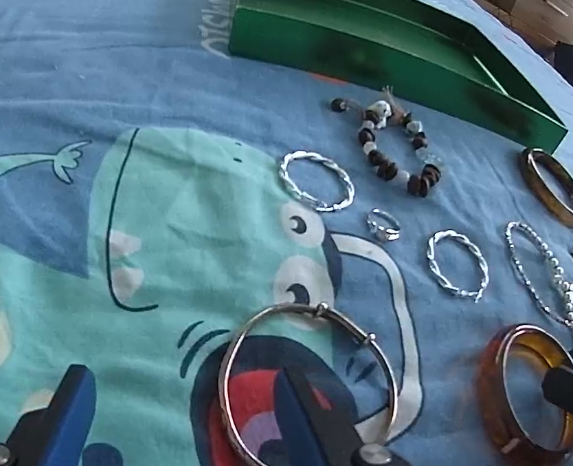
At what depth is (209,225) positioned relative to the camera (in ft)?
0.565

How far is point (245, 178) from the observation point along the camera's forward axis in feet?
0.634

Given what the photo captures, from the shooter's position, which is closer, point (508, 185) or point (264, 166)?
point (264, 166)

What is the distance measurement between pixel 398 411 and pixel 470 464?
0.141 ft

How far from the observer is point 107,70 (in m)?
0.219

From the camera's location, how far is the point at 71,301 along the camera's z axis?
0.137 metres

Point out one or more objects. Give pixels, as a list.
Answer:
- silver bangle (306, 373)

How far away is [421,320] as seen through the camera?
180 millimetres

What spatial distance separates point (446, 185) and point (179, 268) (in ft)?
0.549

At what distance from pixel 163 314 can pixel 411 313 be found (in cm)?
10.7

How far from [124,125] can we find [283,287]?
0.111 metres

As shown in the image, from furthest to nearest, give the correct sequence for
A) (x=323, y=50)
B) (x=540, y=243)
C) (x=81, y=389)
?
(x=323, y=50) → (x=540, y=243) → (x=81, y=389)

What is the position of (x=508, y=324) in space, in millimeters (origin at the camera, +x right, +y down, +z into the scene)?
(117, 43, 194)

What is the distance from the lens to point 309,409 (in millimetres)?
95

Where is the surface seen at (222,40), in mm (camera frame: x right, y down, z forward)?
(-39, -134, 271)

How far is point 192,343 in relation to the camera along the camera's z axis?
0.143m

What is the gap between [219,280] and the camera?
0.524 ft

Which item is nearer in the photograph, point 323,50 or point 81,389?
point 81,389
